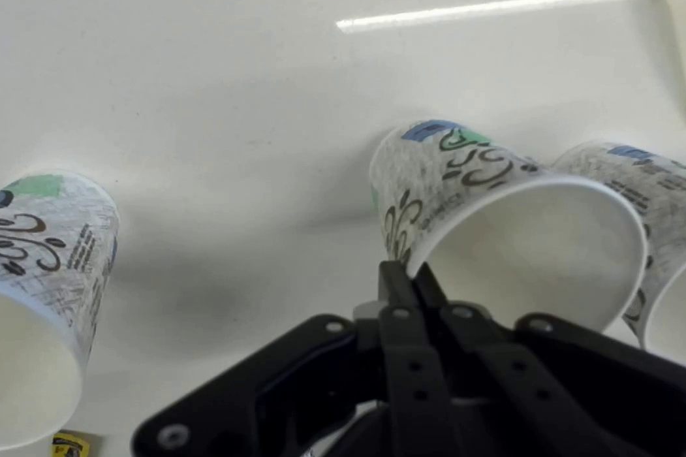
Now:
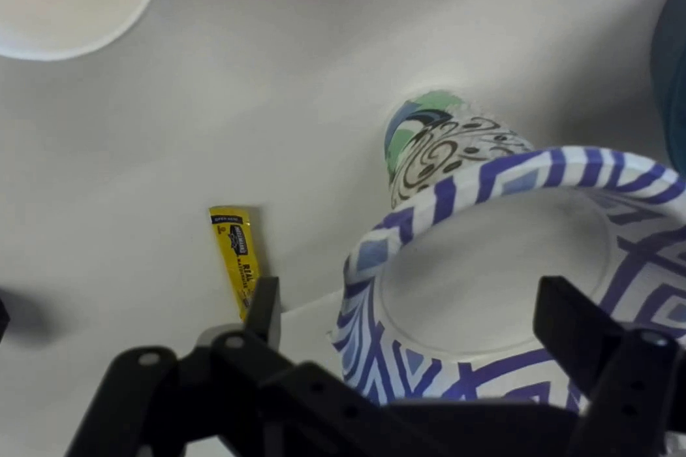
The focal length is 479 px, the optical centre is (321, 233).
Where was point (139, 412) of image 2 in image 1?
on the gripper
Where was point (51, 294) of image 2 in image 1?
out of view
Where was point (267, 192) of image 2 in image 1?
[113, 425]
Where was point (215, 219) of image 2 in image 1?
[56, 438]
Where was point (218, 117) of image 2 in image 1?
[89, 369]
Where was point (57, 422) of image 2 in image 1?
out of view
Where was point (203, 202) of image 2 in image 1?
[51, 422]
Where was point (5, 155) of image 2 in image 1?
out of view
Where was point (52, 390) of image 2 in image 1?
out of view
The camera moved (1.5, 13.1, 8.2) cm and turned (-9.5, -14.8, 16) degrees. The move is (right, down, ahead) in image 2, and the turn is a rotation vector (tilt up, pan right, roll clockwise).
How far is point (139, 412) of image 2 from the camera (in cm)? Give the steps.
In image 1: it moves with the camera, so can't triangulate
Estimated depth: about 9.1 cm
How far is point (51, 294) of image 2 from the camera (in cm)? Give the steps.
In image 1: out of view, so can't triangulate
Estimated depth: about 36.2 cm
